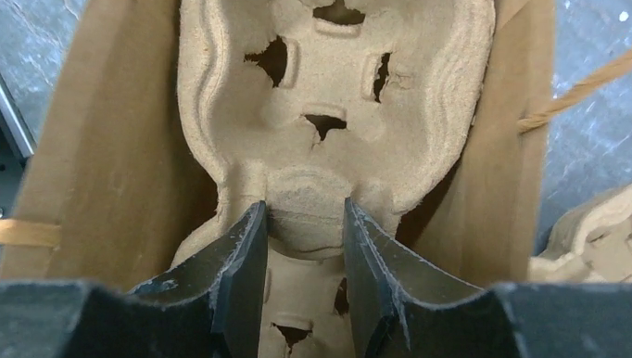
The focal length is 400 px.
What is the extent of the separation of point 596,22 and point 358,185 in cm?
38.6

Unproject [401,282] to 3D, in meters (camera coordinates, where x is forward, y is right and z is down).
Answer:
(0.078, 0.017, 0.020)

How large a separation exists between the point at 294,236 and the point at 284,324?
4.0cm

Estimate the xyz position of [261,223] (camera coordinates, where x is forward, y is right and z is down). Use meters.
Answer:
(0.123, -0.017, 0.013)

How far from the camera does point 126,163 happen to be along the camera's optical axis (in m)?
0.13

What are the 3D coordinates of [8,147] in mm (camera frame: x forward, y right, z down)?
(364, -286, -30)

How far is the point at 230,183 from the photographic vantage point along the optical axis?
0.16 meters

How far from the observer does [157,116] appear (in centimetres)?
13.9

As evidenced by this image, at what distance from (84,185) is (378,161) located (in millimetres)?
108

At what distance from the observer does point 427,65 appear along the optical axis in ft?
0.49

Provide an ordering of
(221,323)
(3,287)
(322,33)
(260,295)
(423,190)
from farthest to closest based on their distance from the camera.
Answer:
(322,33)
(423,190)
(260,295)
(221,323)
(3,287)

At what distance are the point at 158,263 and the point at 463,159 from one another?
0.12 m

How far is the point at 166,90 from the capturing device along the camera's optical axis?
141 mm

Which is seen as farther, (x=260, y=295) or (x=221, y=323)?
(x=260, y=295)

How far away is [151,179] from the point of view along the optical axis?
5.59 inches

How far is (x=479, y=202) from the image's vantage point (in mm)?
131

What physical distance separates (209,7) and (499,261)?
0.411 feet

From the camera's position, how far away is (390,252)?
9.7 centimetres

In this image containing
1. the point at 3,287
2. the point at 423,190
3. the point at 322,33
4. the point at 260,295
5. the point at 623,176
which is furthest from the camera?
the point at 623,176

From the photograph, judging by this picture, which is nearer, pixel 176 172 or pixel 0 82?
pixel 176 172

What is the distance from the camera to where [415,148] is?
0.15 meters

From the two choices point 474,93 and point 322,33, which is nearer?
point 474,93

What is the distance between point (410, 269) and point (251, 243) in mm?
41
